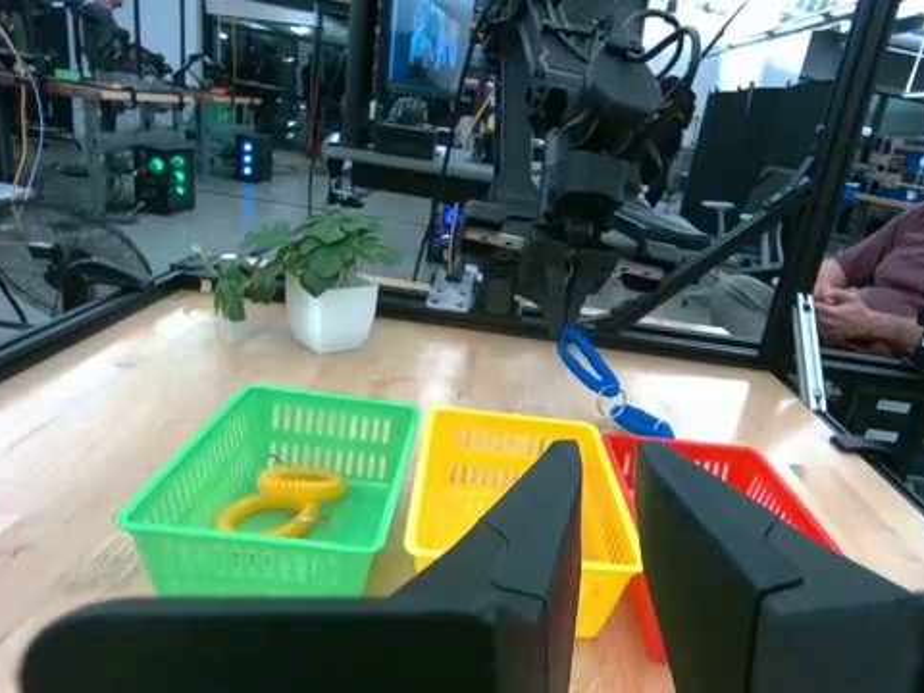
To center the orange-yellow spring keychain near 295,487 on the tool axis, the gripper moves 15.5 cm to the left and 14.3 cm down.
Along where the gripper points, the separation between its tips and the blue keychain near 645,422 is 39.6 cm.
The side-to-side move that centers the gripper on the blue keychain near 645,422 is 7.8 cm to the right.
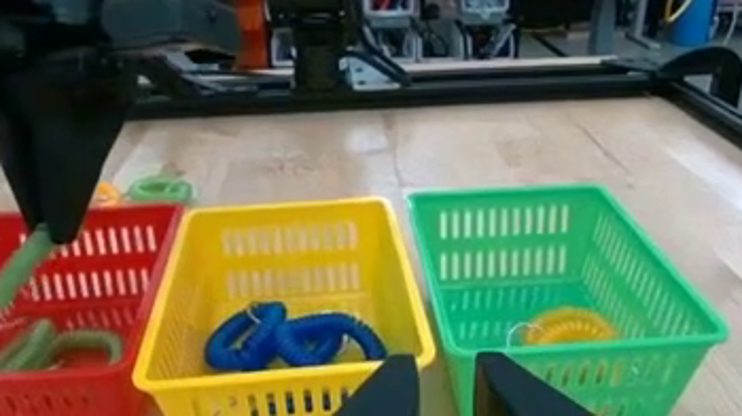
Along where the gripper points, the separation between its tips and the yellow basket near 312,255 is 26.2 cm.
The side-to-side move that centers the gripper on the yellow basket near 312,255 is 4.7 cm to the left.
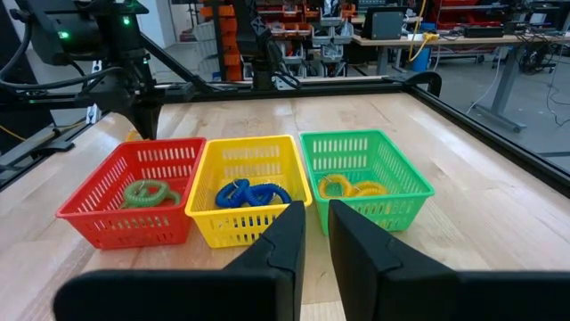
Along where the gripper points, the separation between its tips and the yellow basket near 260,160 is 26.2 cm.
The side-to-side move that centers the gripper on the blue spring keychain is 6.5 cm to the left.
